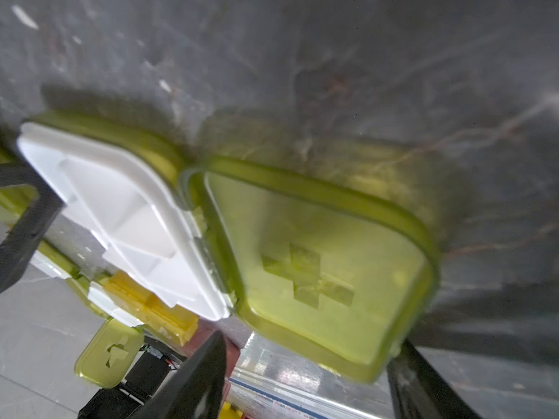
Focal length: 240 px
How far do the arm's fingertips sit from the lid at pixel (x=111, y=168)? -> 8.9 cm
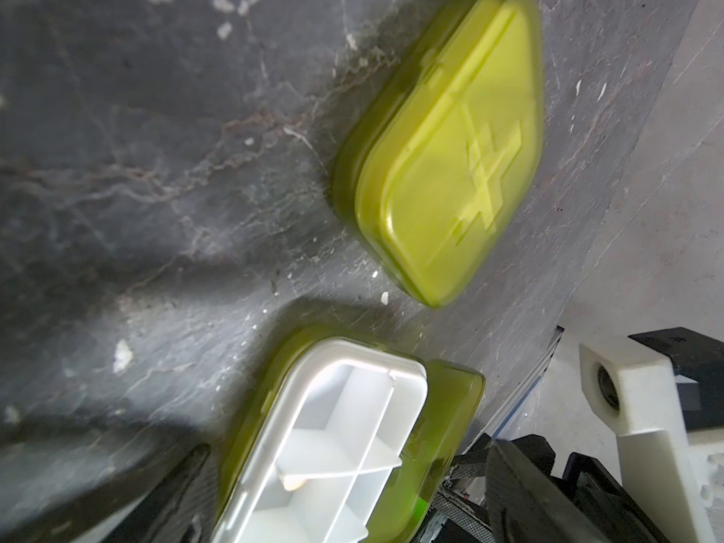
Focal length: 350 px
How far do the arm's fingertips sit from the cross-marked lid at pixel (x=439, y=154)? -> 7.9 cm
